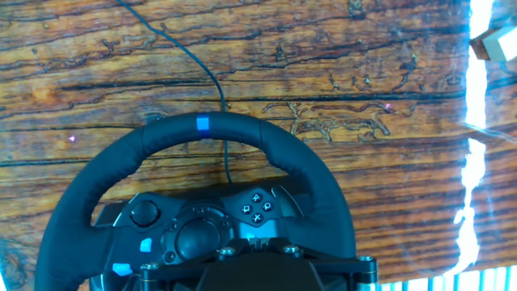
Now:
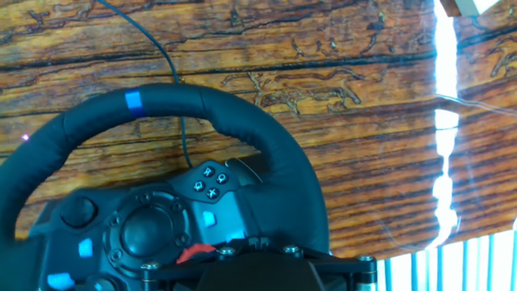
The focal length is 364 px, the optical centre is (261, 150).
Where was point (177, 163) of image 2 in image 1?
[218, 178]
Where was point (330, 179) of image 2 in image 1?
[357, 203]
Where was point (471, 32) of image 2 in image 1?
[498, 76]
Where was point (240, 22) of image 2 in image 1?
[284, 57]
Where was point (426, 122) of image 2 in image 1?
[451, 156]
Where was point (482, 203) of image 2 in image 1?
[501, 236]
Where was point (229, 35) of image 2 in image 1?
[273, 68]
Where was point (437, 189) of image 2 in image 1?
[457, 219]
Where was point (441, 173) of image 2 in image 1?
[463, 204]
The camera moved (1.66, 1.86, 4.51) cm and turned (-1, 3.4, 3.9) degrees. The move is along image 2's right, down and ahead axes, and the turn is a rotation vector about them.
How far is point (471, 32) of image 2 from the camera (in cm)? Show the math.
In image 1: (498, 76)
Lens distortion: small
Corrected for the turn = (498, 76) rotated by (1, -3.4, -3.9) degrees = (464, 57)
Parallax in y = 57 - 32 = 25 px
Pixels from centre = 57 - 150 = -93 px
Depth = (focal length · move down - pixels from centre · move ahead) / parallax = (364 · 1.86 - (-93) · 4.51) / 25 = (677.04 - (-419.43)) / 25 = 1096.47 / 25 = 43.9 cm
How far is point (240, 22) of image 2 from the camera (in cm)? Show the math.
In image 1: (284, 57)
Lens distortion: small
Corrected for the turn = (284, 57) rotated by (1, -3.4, -3.9) degrees = (256, 50)
Parallax in y = 50 - 22 = 28 px
Pixels from centre = 50 - 150 = -100 px
Depth = (focal length · move down - pixels from centre · move ahead) / parallax = (364 · 1.86 - (-100) · 4.51) / 28 = (677.04 - (-451)) / 28 = 1128.04 / 28 = 40.3 cm
